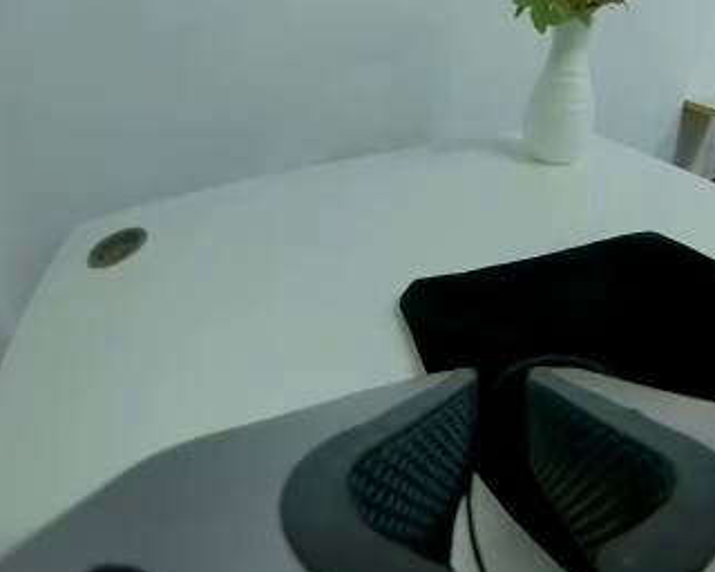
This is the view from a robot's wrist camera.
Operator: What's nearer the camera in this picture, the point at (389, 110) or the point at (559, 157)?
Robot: The point at (559, 157), by the look of it.
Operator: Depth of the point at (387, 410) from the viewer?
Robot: Roughly 3.6 in.
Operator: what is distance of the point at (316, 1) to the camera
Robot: I'd estimate 17.5 in.
